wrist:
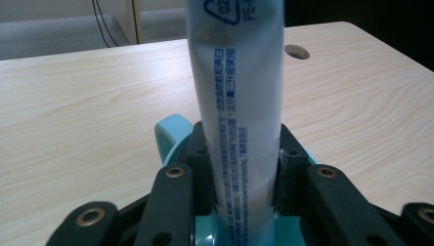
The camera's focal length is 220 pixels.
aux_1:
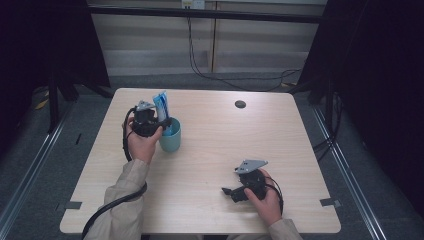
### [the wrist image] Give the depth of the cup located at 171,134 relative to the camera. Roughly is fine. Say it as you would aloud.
five inches

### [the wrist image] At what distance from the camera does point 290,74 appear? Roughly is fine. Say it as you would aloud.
fourteen inches

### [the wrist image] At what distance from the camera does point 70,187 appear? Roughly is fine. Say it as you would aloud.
seven inches

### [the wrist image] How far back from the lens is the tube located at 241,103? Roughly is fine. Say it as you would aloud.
two inches

